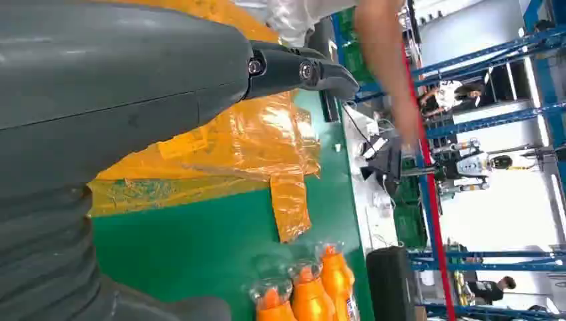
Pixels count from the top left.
What's the depth of point (144, 285) in this frame (centimeters)? Answer: 24.7 cm
Please report the distance between the lens and point (102, 254). Report lengths in centimeters. Answer: 22.4 cm
What's the spatial distance between point (102, 254) and point (144, 285) (centimeters)? Answer: 4.7 cm
